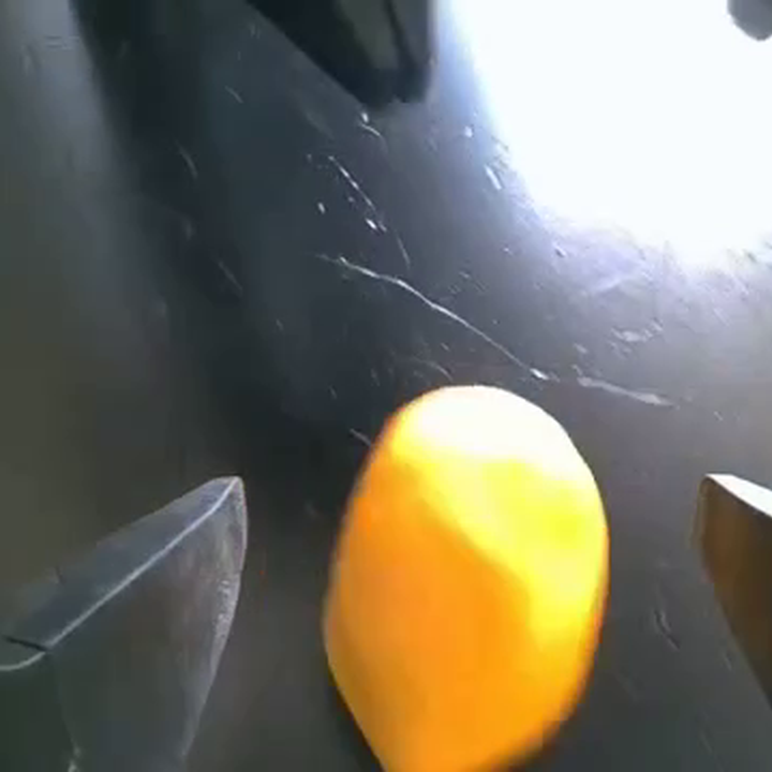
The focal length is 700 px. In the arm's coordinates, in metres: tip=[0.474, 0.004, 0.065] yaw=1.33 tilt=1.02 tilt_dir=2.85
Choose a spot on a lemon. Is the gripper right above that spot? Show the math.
Lemon: pixel (464, 603)
Where the gripper would land: (475, 536)
Gap right in the picture ≈ -0.002 m
Gap up in the picture ≈ -0.010 m
Picture right, in the arm's axes = (cos(yaw), sin(yaw)) = (cos(1.33), sin(1.33)) = (0.238, 0.971)
Picture up, in the arm's axes = (-sin(yaw), cos(yaw)) = (-0.971, 0.238)
Move = gap right · picture right + gap up · picture up = -0.002 · (0.238, 0.971) + (-0.010) · (-0.971, 0.238) = (0.009, -0.004) m
Target = tip + move = (0.474, 0.004) + (0.009, -0.004) = (0.483, 0.000) m
Distance to move = √(0.009² + (-0.004)²) = 0.010 m
Lined up (within 0.02 m)? 0.010 < 0.02, so yes
